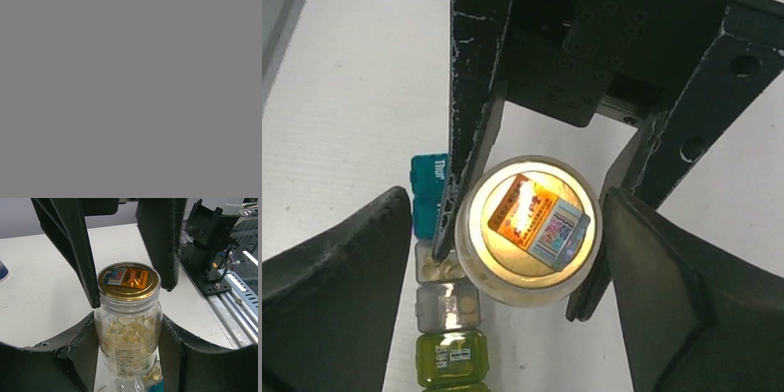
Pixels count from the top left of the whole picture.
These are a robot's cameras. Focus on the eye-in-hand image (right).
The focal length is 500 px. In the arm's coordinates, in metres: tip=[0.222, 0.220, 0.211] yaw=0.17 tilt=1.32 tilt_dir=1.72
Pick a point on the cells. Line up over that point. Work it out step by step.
Cells: at (449, 310)
Spot straight below the gripper: (508, 199)
Offset right in the picture: about -0.021 m
Offset up in the picture: about -0.013 m
Picture right, in the arm's axes = (cos(yaw), sin(yaw)) = (cos(0.17), sin(0.17)) = (0.986, 0.169)
Picture up, in the arm's axes = (-sin(yaw), cos(yaw)) = (-0.169, 0.986)
Move = offset right * picture right + offset up * picture up = -0.021 * (0.986, 0.169) + (-0.013) * (-0.169, 0.986) = (-0.019, -0.016) m
Goal = tip + move = (0.222, 0.220) + (-0.019, -0.016) = (0.203, 0.204) m
Distance to move = sqrt((-0.019)^2 + (-0.016)^2) = 0.025 m
Already lined up (within 0.02 m)? 0.025 >= 0.02, so no
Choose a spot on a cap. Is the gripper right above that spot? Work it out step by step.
Cap: at (530, 220)
Spot straight below the gripper: (508, 199)
Offset right in the picture: about 0.006 m
Offset up in the picture: about -0.008 m
Picture right, in the arm's axes = (cos(yaw), sin(yaw)) = (cos(0.17), sin(0.17)) = (0.986, 0.169)
Picture up, in the arm's axes = (-sin(yaw), cos(yaw)) = (-0.169, 0.986)
Move = offset right * picture right + offset up * picture up = 0.006 * (0.986, 0.169) + (-0.008) * (-0.169, 0.986) = (0.007, -0.007) m
Goal = tip + move = (0.222, 0.220) + (0.007, -0.007) = (0.229, 0.213) m
Distance to move = sqrt(0.007^2 + (-0.007)^2) = 0.010 m
Lined up (within 0.02 m)? 0.010 < 0.02, so yes
